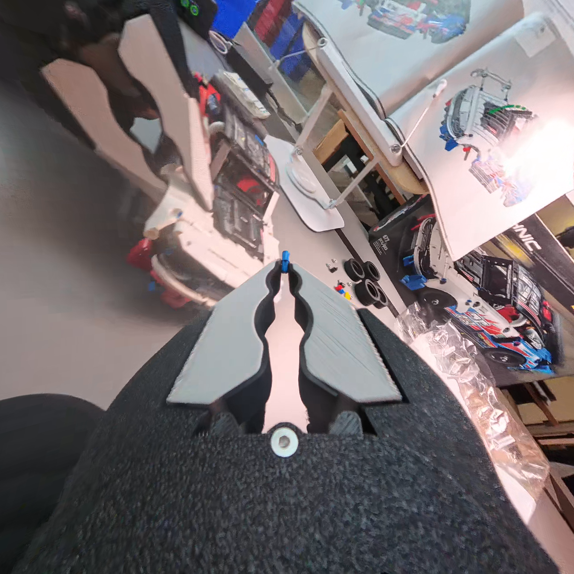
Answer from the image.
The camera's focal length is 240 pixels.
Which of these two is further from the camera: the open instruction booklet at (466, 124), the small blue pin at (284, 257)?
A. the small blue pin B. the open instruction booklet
B. the open instruction booklet
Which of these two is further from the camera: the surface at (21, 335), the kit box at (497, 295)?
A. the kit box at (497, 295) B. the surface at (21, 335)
A. the kit box at (497, 295)
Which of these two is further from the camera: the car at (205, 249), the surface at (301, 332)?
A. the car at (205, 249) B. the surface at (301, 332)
B. the surface at (301, 332)
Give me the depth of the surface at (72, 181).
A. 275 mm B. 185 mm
B. 185 mm
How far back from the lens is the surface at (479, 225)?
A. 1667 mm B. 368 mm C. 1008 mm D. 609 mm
B. 368 mm
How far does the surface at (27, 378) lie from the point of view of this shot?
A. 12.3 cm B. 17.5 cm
A. 12.3 cm
